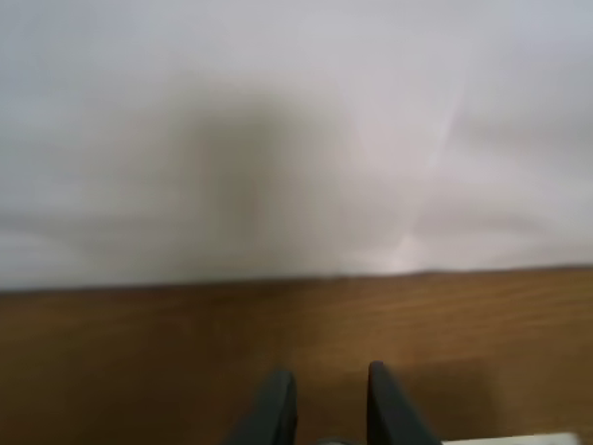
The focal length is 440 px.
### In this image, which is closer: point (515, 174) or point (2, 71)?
point (2, 71)

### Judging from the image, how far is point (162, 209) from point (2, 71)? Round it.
~11 cm

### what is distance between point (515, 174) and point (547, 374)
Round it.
~17 cm

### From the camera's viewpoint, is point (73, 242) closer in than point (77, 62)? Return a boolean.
false

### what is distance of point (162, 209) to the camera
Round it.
~29 cm

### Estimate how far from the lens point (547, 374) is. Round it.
~33 cm

